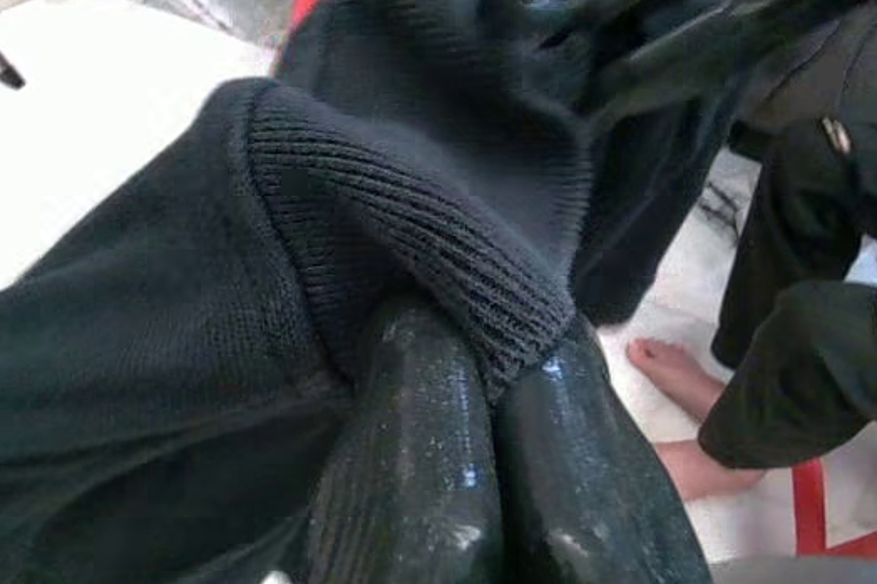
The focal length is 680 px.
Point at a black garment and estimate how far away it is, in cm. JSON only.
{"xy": [819, 375], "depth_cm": 60.8}
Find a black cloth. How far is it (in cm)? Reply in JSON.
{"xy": [107, 434], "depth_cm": 10.4}
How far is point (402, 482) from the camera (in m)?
0.05
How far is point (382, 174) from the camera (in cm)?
7.5
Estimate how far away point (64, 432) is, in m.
0.11
